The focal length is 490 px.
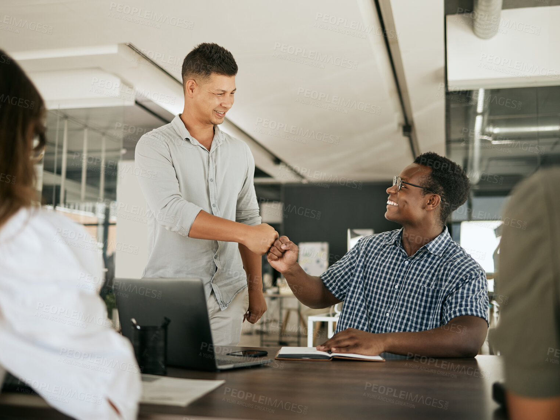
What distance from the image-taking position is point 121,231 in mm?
5617

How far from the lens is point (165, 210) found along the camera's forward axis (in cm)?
171

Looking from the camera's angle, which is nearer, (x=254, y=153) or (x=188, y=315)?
(x=188, y=315)

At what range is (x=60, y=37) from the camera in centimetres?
406

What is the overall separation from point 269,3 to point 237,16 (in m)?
0.31

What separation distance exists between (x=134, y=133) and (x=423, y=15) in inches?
189

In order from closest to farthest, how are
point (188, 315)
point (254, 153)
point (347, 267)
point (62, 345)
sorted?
point (62, 345), point (188, 315), point (347, 267), point (254, 153)

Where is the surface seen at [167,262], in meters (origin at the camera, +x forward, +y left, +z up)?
(1.82, 0.42, -0.20)

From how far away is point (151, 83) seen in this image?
5.08 m

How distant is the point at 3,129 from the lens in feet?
2.84

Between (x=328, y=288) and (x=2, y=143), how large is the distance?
157 centimetres

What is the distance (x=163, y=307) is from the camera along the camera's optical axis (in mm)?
1341

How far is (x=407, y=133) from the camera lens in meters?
6.97

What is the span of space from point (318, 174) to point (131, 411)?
32.1 feet

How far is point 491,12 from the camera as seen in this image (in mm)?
3890

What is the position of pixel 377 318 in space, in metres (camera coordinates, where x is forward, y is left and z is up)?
(1.98, -0.40, -0.44)

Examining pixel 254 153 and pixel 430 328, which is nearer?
pixel 430 328

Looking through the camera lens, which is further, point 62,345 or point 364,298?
point 364,298

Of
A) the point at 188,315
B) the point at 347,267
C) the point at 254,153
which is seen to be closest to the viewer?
the point at 188,315

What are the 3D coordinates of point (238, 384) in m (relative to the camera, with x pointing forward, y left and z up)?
(1.13, 0.10, -0.41)

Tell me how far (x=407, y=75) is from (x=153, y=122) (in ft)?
12.1

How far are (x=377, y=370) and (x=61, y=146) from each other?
4657 millimetres

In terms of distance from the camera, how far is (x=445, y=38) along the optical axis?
14.2ft
